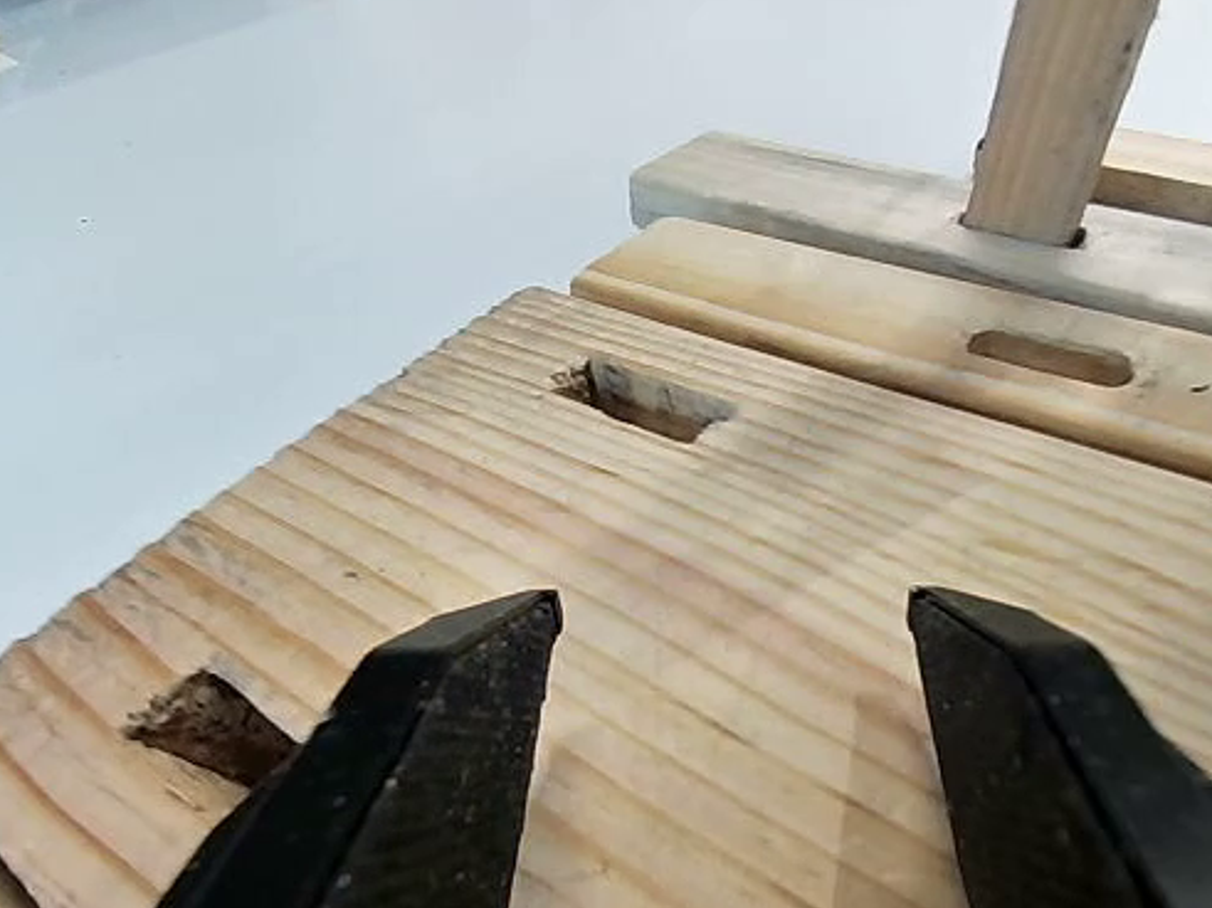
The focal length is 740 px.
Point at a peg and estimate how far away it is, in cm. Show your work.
Position in the image: (1082, 70)
Edges: (1004, 50), (1126, 91)
Apparent size = sqrt((1126 - 1004)^2 + (91 - 50)^2) = 129 px
Physical size: about 2.7 cm
Distance from the camera = focal length * physical size / apparent size = 740 * 2.7 / 129 = 15.5 cm
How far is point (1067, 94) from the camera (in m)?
0.158
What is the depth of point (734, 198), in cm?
20.3
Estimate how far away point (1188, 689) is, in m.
0.103
